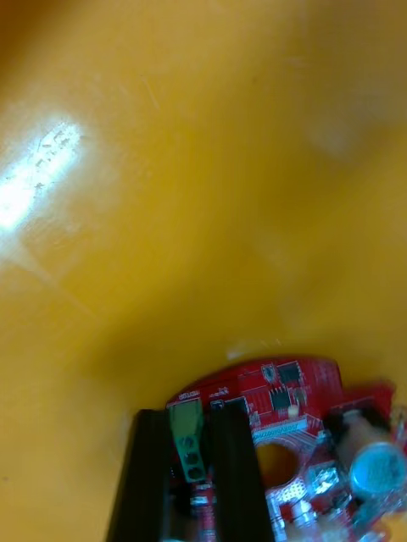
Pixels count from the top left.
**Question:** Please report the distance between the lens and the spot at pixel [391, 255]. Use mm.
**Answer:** 93

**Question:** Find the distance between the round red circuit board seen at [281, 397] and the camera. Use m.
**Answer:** 0.101

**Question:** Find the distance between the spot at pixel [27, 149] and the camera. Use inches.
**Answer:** 3.0

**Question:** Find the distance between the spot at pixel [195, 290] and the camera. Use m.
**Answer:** 0.091

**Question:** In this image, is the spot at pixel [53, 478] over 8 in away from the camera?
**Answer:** No

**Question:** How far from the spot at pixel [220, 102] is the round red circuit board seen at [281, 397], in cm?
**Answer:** 8.5

